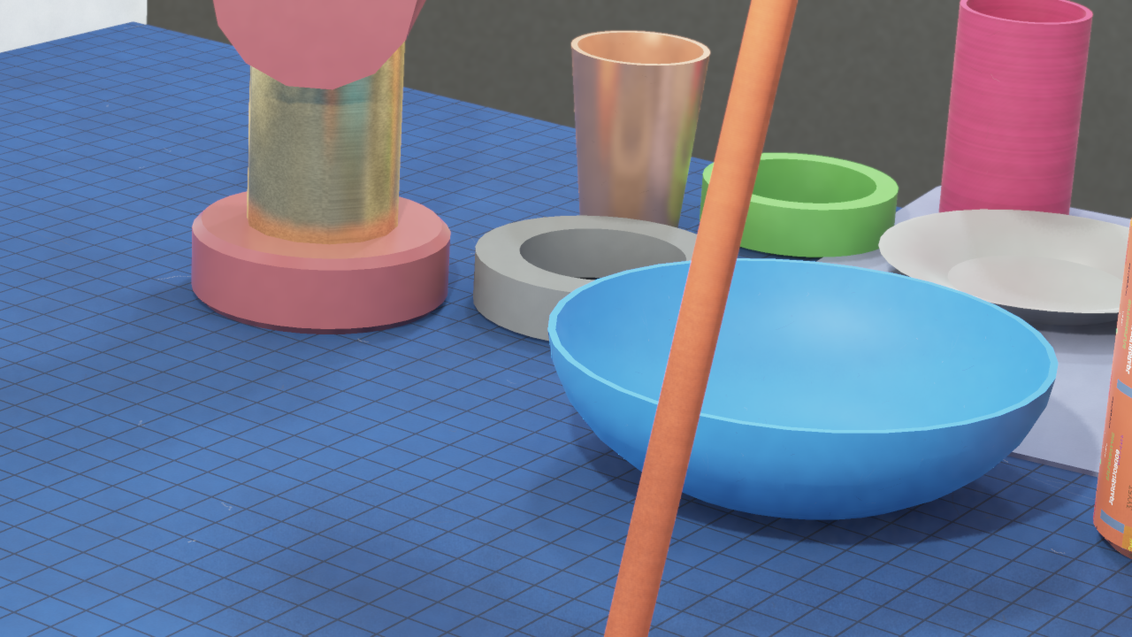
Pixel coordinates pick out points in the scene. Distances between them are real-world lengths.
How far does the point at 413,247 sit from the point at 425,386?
8.8 centimetres

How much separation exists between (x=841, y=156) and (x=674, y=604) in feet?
9.886

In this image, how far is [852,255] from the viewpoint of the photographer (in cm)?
142.2

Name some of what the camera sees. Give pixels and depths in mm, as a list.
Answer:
- mug [1015, 105]: 1442 mm

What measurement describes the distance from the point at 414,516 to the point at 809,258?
0.382 m

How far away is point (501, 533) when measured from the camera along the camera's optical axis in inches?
42.75

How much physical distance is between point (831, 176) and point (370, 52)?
331mm

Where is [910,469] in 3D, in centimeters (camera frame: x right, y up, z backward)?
(12.5, -5.5, -105.9)

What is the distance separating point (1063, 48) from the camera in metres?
1.436

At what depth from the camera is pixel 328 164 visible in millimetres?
1275

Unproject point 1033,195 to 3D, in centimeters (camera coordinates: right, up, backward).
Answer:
(23.4, 6.1, -145.8)

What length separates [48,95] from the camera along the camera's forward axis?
5.323 feet

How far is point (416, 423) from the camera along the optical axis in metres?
1.186

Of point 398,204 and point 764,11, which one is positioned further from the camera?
point 398,204

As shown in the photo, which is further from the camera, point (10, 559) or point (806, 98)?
point (806, 98)

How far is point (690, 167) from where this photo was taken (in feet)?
5.110

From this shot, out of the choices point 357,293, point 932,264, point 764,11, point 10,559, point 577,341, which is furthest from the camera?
point 932,264

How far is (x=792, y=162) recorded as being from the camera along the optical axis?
148.9 cm
